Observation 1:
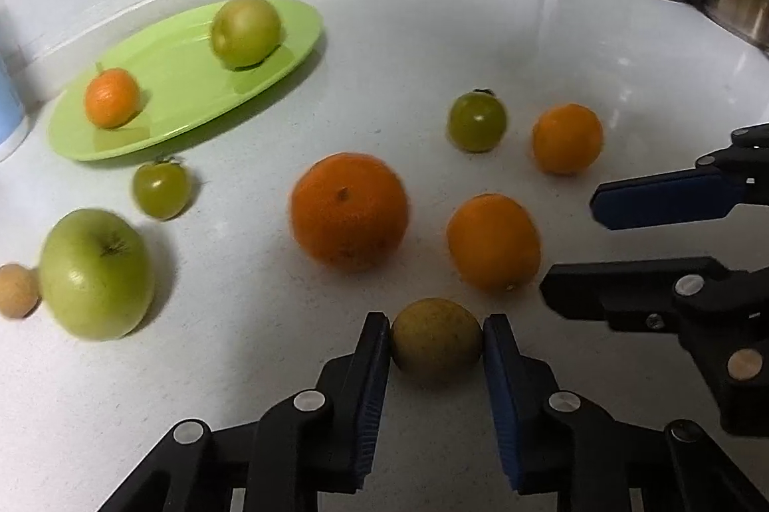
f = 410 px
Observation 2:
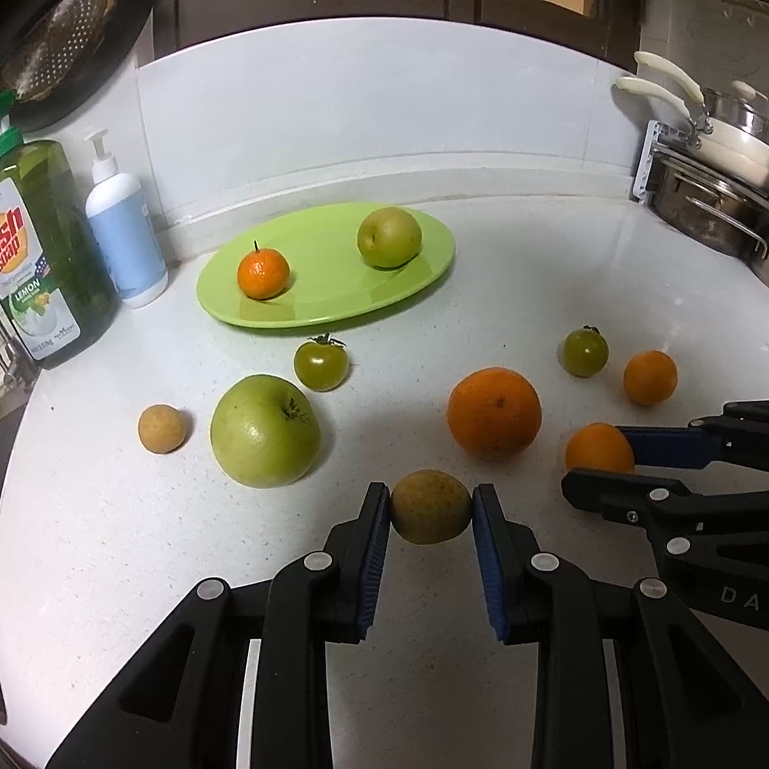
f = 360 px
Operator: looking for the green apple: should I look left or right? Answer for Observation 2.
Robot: left
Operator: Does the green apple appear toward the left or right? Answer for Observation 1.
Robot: left
